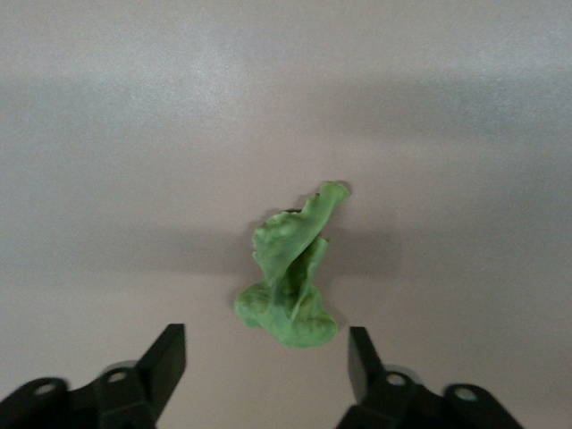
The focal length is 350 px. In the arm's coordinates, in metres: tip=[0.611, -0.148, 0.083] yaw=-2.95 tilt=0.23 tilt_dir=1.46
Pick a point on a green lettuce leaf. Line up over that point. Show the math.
Green lettuce leaf: pixel (290, 278)
Where the gripper would land: (277, 292)
Offset right in the picture ~ 0.007 m
Offset up in the picture ~ 0.005 m
Picture right, in the arm's axes = (cos(yaw), sin(yaw)) = (cos(-2.95), sin(-2.95)) = (-0.982, -0.190)
Picture up, in the arm's axes = (-sin(yaw), cos(yaw)) = (0.190, -0.982)
Move = offset right * picture right + offset up * picture up = 0.007 * (-0.982, -0.190) + 0.005 * (0.190, -0.982) = (-0.006, -0.006) m
Goal = tip + move = (0.611, -0.148) + (-0.006, -0.006) = (0.605, -0.154) m
Distance to move = sqrt((-0.006)**2 + (-0.006)**2) = 0.008 m
Lined up before the move (within 0.02 m)? 0.008 < 0.02, so yes
